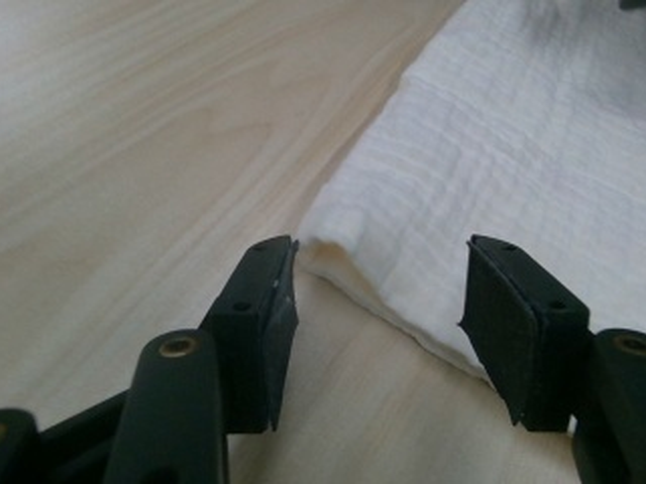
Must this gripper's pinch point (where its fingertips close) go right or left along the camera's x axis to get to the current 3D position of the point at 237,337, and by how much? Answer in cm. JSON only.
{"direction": "left", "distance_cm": 2.8}

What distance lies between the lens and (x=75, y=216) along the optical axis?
13.9 cm

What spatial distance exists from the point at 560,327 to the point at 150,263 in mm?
114

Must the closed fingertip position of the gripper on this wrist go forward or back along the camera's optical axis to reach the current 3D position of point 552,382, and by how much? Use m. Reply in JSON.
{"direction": "back", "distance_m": 0.042}

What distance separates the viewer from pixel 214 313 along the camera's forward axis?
0.240 feet

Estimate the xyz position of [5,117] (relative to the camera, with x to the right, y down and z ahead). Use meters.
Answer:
(-0.108, -0.042, 0.152)

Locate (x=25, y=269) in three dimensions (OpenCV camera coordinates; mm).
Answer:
(-85, 8, 128)

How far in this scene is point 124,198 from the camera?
0.14m

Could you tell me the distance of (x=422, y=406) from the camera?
0.429ft

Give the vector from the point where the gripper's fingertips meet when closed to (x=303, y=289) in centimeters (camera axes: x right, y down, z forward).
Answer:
(-2.0, 0.8, 2.9)

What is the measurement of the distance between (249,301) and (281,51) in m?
0.15

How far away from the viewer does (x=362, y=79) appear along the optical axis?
0.648ft

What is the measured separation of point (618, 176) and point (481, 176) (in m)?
0.08

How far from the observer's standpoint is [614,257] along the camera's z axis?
17.1 centimetres

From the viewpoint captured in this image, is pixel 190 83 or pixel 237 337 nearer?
pixel 237 337

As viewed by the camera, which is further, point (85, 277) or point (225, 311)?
point (85, 277)

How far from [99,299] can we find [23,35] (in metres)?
0.12

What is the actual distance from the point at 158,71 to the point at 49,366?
0.382ft

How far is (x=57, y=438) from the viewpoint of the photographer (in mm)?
61

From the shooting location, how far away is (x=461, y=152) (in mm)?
175

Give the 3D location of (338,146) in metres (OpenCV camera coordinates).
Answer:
(0.006, -0.038, 0.175)

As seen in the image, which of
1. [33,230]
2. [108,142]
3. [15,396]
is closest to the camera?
[15,396]

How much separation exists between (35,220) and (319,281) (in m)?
0.09

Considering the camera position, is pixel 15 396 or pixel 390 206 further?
pixel 390 206

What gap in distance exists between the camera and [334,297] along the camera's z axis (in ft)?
0.47

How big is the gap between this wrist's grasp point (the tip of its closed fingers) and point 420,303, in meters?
0.04

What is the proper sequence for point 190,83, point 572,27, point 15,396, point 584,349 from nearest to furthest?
1. point 584,349
2. point 15,396
3. point 190,83
4. point 572,27
